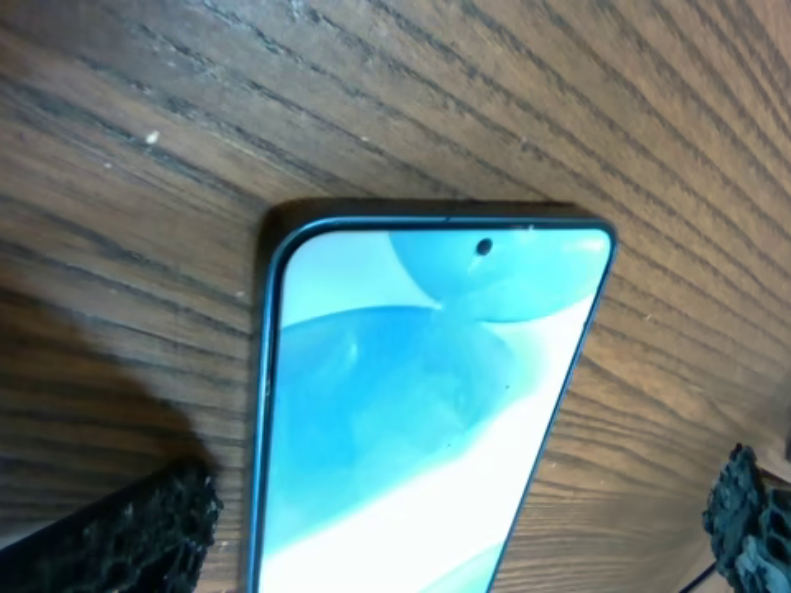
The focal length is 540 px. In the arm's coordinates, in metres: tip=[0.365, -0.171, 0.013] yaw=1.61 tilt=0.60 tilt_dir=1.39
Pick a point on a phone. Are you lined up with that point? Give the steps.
Phone: at (429, 310)
Going straight down, the gripper lands at: (413, 420)
Error right in the picture ≈ 0.005 m
Error up in the picture ≈ 0.025 m
Picture right, in the arm's axes = (cos(yaw), sin(yaw)) = (cos(1.61), sin(1.61)) = (-0.039, 0.999)
Picture up, in the arm's axes = (-sin(yaw), cos(yaw)) = (-0.999, -0.039)
Move = error right × picture right + error up × picture up = 0.005 × (-0.039, 0.999) + 0.025 × (-0.999, -0.039) = (-0.025, 0.004) m
Goal = tip + move = (0.365, -0.171) + (-0.025, 0.004) = (0.340, -0.167) m
Distance to move = √((-0.025)² + 0.004²) = 0.025 m
Lined up (within 0.02 m)? 0.025 ≥ 0.02, so no
